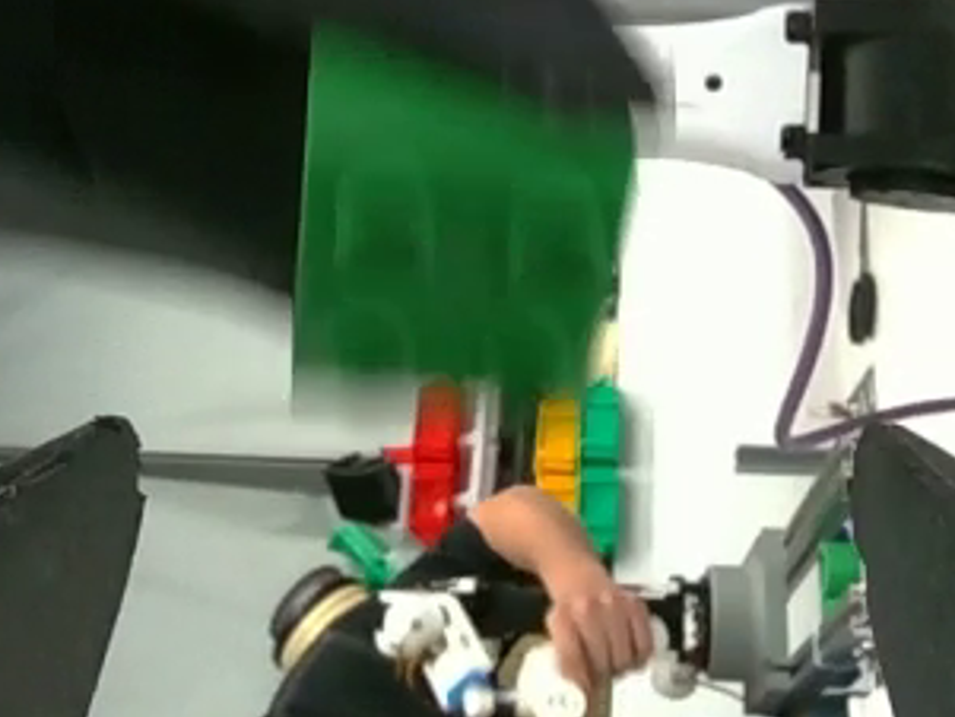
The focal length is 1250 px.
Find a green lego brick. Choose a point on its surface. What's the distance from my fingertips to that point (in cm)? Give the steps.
Where the fingertips would meet: at (491, 446), depth ≈ 14.9 cm
Green lego brick: at (464, 210), depth ≈ 12.5 cm
Forward = object depth - fingertip depth = 12.5 - 14.9 = -2.4 cm
Right of the fingertips ≈ -0.2 cm
Down from the fingertips ≈ -2.7 cm
Distance = √(forward² + right² + down²) = √((-2.4)² + (-0.2)² + (-2.7)²) = 3.6 cm
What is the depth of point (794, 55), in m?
0.496
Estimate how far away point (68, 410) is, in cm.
297.4
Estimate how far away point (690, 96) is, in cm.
49.8
